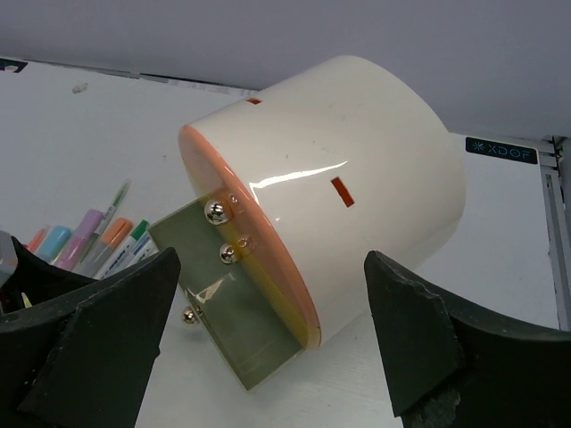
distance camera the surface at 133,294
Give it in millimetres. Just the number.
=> 105
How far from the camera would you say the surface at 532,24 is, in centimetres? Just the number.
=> 45.4
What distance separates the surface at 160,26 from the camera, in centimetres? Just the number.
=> 60.9
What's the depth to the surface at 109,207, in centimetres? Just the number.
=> 52.9
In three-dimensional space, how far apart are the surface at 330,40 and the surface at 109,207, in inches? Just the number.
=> 16.9
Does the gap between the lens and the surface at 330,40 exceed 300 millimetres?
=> yes
